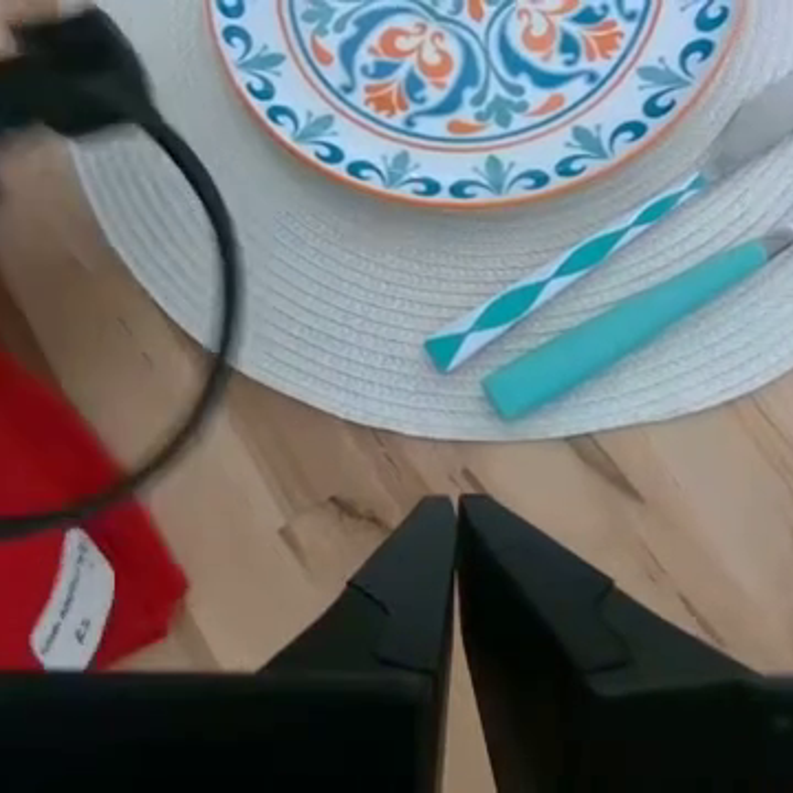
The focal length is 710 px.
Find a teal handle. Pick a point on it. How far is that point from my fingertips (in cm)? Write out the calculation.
Where the fingertips would meet: at (450, 523), depth ≈ 10.9 cm
Teal handle: at (542, 375), depth ≈ 24.8 cm
Forward = object depth − fingertip depth = 24.8 − 10.9 = 13.9 cm
Right of the fingertips ≈ 4.6 cm
Down from the fingertips ≈ -2.8 cm
Distance = √(forward² + right² + down²) = √(13.9² + 4.6² + (-2.8)²) = 14.9 cm
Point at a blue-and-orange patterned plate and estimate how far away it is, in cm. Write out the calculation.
Location: (459, 102)
Edge pixels: (247, 103), (694, 103)
Span in the image = 694 − 247 = 447 px
Physical span ≈ 16.2 cm
Distance from the camera = focal length × physical span ÷ span in the image = 710 × 16.2 ÷ 447 = 25.7 cm
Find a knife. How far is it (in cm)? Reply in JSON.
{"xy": [778, 111], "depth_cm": 26.1}
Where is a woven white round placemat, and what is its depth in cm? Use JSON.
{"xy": [371, 267], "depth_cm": 27.1}
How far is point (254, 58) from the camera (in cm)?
27.3
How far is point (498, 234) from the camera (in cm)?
26.7
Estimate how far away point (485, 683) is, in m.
0.085
